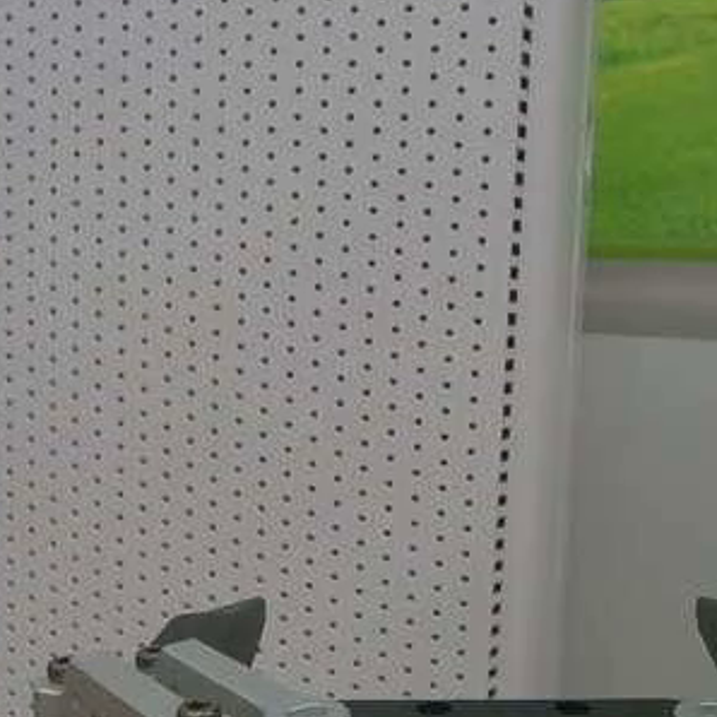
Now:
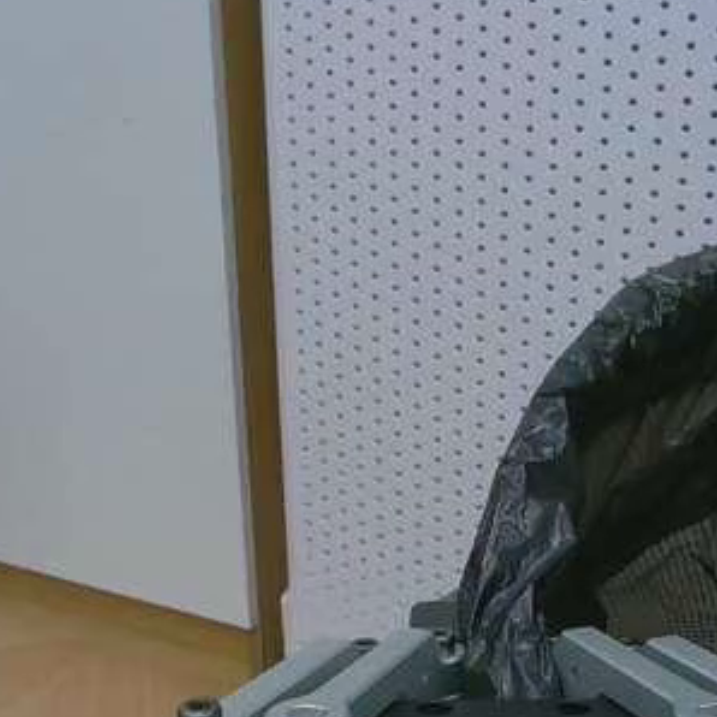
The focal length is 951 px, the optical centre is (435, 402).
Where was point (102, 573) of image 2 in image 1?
out of view
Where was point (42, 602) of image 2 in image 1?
out of view
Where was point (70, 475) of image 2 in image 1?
out of view
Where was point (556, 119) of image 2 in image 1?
[93, 542]
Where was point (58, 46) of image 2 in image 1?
out of view
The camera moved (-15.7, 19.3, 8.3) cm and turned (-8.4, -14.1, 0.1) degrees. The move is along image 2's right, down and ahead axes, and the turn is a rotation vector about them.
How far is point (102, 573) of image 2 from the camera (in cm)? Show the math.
In image 1: out of view, so can't triangulate
Depth ≈ 100.4 cm
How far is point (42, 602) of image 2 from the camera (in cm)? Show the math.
In image 1: out of view, so can't triangulate
Depth ≈ 109.5 cm
